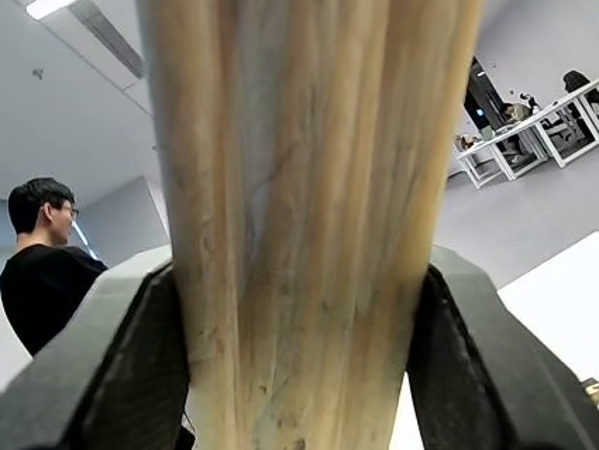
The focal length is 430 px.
I want to know how far the surface at (120, 335) is from the camera.
Answer:
2.4 in
I want to know how far the surface at (334, 398) is from the camera.
Answer:
3.3 in
camera to the surface at (393, 158) distance pls
Answer:
2.6 in
